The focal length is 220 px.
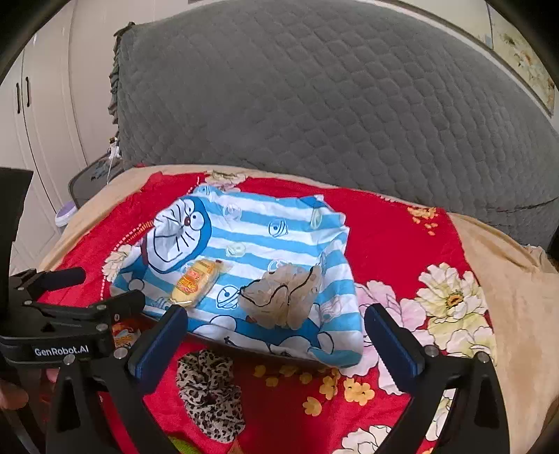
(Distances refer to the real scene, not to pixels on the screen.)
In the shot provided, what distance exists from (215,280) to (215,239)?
0.317ft

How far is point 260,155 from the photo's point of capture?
0.558 m

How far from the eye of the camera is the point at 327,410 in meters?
0.175

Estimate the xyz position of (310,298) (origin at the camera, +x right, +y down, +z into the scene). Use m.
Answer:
(0.035, 0.058, 0.225)

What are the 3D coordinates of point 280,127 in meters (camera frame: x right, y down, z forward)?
(0.006, -0.306, 0.505)

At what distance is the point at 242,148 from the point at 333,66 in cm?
33.9

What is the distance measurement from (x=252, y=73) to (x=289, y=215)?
1.345ft

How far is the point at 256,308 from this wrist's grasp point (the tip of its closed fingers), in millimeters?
117

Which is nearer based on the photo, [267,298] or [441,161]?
[267,298]

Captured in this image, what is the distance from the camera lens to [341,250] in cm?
28.1

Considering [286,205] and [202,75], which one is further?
[202,75]

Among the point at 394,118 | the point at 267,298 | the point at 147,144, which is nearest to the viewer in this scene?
the point at 267,298

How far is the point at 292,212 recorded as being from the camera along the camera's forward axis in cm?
35.6

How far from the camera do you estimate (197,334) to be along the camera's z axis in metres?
0.218

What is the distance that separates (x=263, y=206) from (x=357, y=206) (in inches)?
7.86

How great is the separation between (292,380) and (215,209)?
1.002 ft

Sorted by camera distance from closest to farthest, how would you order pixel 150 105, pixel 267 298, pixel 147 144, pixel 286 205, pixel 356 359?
pixel 356 359
pixel 267 298
pixel 286 205
pixel 150 105
pixel 147 144

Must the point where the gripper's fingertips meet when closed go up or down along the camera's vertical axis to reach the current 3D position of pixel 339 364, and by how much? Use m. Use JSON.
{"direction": "down", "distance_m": 0.076}

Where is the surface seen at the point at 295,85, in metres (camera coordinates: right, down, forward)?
(0.044, -0.397, 0.430)

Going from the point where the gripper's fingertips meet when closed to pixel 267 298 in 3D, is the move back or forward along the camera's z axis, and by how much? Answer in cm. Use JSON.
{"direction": "forward", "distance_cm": 11.6}

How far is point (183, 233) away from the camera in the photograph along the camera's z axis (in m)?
0.374

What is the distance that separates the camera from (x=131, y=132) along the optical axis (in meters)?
0.562

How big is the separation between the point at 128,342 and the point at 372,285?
350 millimetres

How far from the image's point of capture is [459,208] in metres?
0.490

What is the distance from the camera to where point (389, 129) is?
0.440m

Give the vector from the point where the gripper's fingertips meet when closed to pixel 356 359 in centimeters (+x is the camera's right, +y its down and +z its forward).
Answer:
(7.4, 7.3, 4.2)

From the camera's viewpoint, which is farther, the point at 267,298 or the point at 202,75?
the point at 202,75
